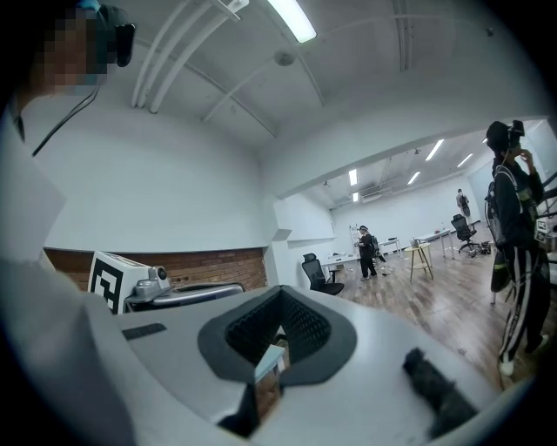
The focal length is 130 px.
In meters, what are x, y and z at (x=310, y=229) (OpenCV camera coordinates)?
(0.803, 0.190, 3.468)

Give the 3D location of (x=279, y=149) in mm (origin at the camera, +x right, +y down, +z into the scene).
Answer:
(-9, -1181, 1962)

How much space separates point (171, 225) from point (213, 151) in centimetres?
105.1

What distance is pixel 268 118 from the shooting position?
177.9cm

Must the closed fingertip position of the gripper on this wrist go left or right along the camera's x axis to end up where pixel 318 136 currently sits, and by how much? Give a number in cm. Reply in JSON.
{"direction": "right", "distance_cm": 54.3}

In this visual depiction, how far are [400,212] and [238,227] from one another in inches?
273.52

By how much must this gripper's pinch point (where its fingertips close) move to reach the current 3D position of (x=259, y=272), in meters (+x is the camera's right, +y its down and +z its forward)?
(-0.276, 0.632, 1.624)

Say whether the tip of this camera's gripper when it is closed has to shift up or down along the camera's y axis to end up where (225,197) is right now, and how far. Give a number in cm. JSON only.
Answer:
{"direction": "up", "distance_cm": 34.0}

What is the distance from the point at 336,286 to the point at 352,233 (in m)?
4.503

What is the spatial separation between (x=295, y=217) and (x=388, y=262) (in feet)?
14.124

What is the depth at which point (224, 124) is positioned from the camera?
151.9 cm

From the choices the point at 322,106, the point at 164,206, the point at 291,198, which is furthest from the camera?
the point at 291,198

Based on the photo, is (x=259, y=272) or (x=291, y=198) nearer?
(x=259, y=272)

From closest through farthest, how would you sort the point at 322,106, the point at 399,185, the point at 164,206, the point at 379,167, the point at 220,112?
the point at 164,206, the point at 220,112, the point at 322,106, the point at 379,167, the point at 399,185

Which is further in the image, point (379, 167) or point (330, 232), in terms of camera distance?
point (330, 232)

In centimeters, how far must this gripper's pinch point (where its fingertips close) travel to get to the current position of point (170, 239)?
111.1

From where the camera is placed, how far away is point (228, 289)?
0.148 metres

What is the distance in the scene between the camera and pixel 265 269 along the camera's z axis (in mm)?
1828

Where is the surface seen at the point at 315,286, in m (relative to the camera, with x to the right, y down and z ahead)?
(0.663, 1.204, 2.297)

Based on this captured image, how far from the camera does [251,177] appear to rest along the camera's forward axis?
6.325 ft

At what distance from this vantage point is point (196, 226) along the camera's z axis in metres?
1.049

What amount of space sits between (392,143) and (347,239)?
5.617 m

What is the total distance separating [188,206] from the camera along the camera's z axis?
102.3cm

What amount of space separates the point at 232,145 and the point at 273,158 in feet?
2.201

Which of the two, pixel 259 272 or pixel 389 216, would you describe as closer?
pixel 259 272

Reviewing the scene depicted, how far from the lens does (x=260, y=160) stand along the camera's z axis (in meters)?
2.155

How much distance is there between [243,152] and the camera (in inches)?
75.23
